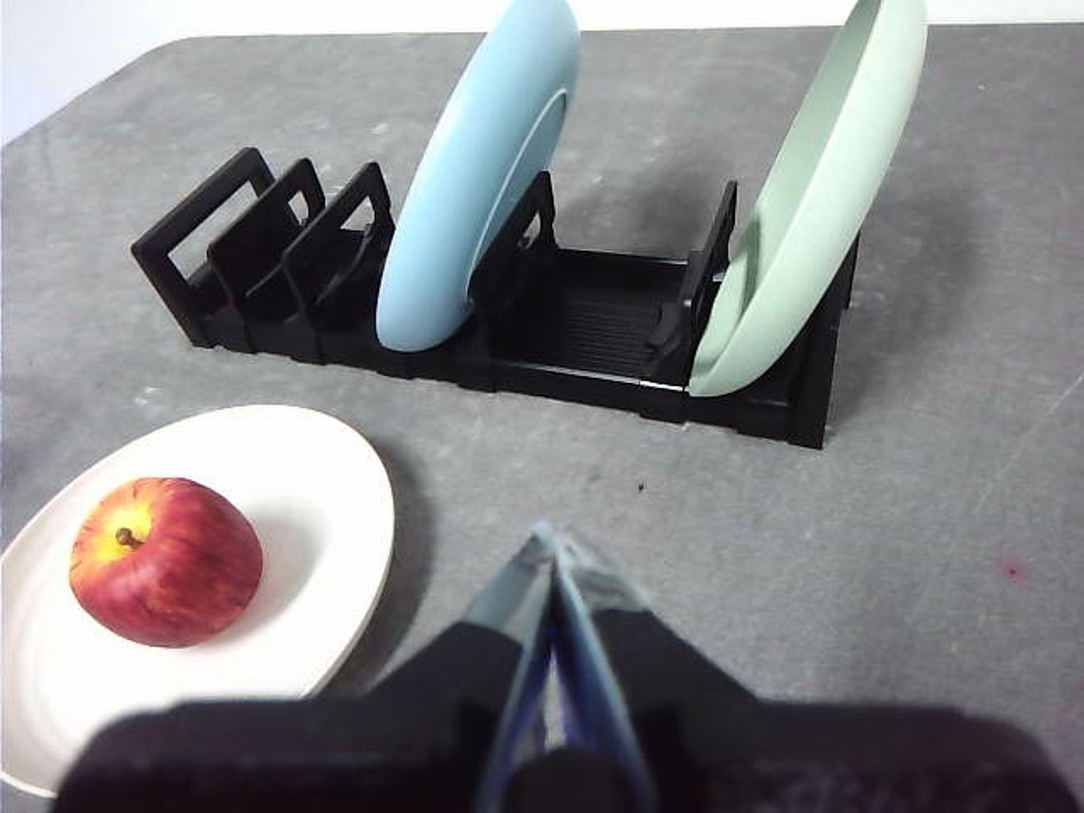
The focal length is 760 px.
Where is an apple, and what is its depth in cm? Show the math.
Pixel: (165, 563)
Opposite edges: (89, 511), (241, 613)
Apparent size = √((241 - 89)² + (613 - 511)²) = 183 px
True size ≈ 7.7 cm
Depth = focal length × true size / apparent size = 760 × 7.7 / 183 = 32.0 cm
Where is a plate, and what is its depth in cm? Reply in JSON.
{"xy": [320, 508], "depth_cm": 38.3}
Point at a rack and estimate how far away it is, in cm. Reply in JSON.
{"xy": [576, 331], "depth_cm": 44.9}
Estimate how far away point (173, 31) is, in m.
0.922
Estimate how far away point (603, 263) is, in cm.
46.9
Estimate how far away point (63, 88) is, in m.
0.929
